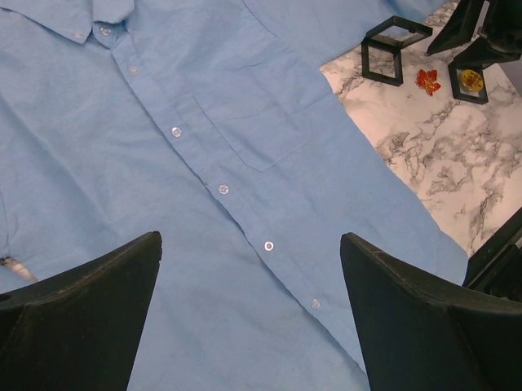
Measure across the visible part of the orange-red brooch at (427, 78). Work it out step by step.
Physical span ≈ 4.5 cm
Opposite edges: (419, 71), (438, 89)
Span in the image = √((438 − 419)² + (89 − 71)²) = 26 px
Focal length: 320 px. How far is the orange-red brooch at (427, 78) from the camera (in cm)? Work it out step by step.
Depth = focal length × physical span / span in the image = 320 × 4.5 / 26 = 55.4 cm
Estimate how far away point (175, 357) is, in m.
0.322
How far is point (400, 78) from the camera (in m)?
0.508
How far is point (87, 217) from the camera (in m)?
0.319
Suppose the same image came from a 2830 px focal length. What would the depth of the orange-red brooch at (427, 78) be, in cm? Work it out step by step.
Depth = focal length × physical span / span in the image = 2830 × 4.5 / 26 = 489.8 cm
